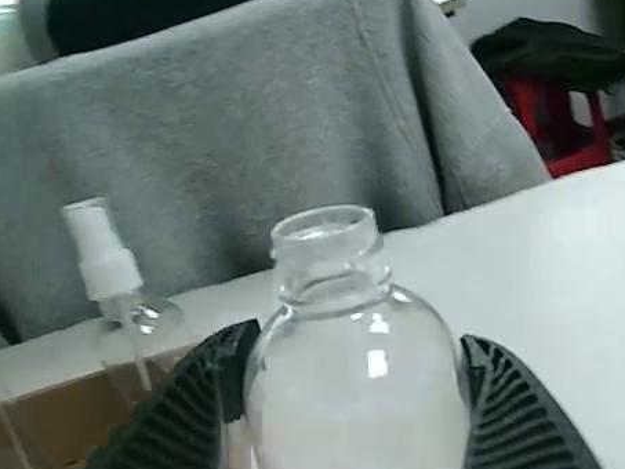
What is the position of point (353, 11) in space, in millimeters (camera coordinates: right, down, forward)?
(31, -165, 465)

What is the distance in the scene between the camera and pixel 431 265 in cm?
44.9

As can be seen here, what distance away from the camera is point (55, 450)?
36.0 centimetres

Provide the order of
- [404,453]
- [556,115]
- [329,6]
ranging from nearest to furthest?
[404,453] < [329,6] < [556,115]

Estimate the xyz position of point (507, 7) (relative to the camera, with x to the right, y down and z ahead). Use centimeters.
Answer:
(73.2, -85.5, 231.7)

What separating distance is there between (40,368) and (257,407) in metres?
0.43

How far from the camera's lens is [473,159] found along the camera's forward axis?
531 mm

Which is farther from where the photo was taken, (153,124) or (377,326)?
(153,124)

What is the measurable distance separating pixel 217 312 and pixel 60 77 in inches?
7.91

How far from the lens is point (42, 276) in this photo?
53.9cm

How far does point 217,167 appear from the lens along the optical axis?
19.67 inches

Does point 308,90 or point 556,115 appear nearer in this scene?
point 308,90

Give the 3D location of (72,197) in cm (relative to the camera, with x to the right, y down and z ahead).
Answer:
(-18.6, -2.8, 50.3)

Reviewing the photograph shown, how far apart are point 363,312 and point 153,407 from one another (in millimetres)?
40

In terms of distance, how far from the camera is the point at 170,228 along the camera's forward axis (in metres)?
0.52

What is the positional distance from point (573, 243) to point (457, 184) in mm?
135

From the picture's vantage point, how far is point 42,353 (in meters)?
0.52

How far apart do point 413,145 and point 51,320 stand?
34.4cm

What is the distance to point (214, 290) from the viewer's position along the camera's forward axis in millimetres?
520

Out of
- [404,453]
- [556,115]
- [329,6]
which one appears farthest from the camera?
[556,115]

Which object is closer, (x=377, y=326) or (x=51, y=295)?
(x=377, y=326)

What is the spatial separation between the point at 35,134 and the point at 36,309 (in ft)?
0.52

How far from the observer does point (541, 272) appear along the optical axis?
15.91 inches
